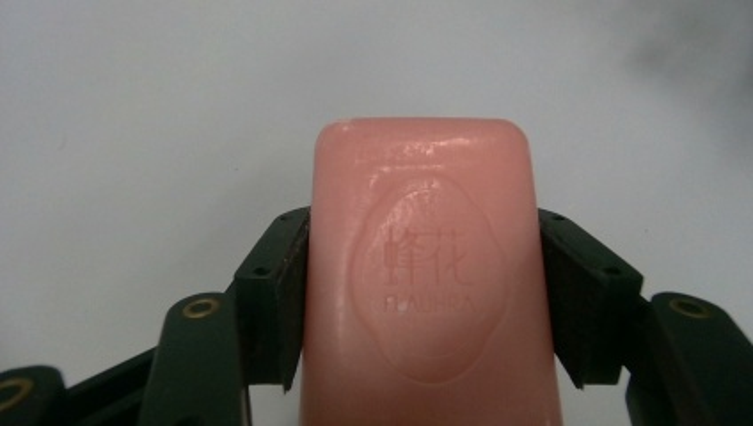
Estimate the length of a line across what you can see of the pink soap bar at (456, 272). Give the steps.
Physical size ≈ 4.9 cm
Opposite edges: (309, 272), (542, 272)
Size in the image = 542 - 309 = 233 px
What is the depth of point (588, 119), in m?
0.17
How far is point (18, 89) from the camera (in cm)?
18.0
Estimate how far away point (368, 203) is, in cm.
7.9
